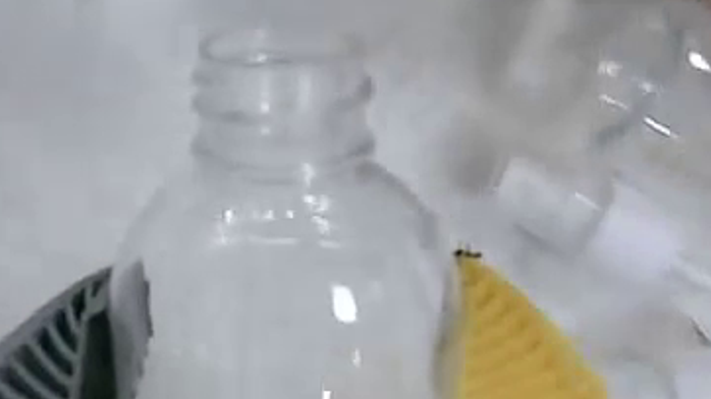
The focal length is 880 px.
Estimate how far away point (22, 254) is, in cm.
21.5
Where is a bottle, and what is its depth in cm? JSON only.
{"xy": [283, 289], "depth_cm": 10.2}
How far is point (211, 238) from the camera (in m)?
0.10
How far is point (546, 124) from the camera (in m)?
0.22
